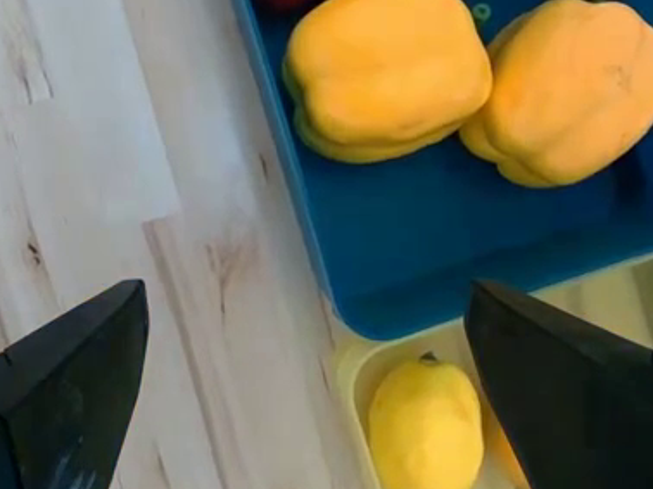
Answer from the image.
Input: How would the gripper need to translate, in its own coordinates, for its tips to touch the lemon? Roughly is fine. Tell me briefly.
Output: 2 inches to the right, 4 inches down and 4 inches forward to get there.
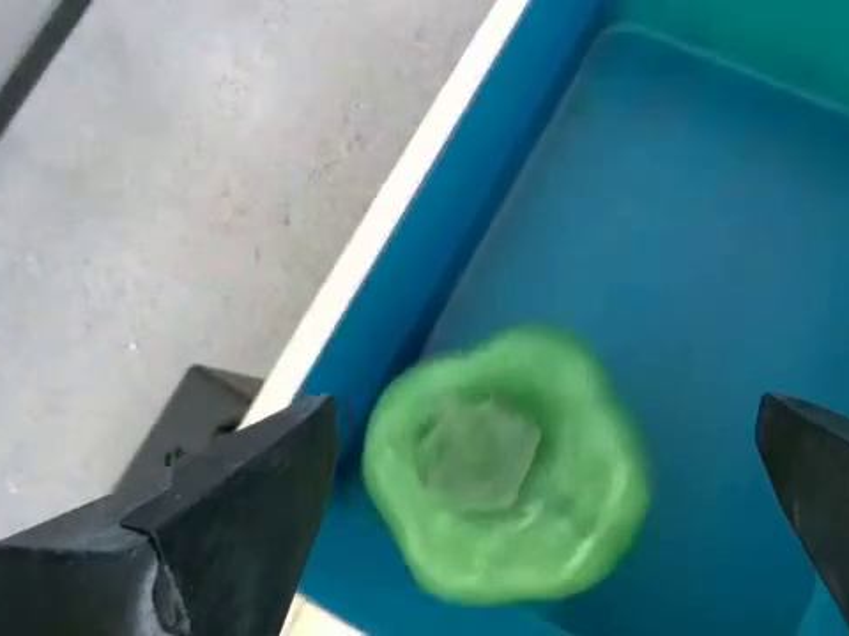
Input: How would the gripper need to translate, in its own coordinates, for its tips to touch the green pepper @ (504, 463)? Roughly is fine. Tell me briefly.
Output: 0 inches to the left, 1 inch down and 1 inch forward to get there.
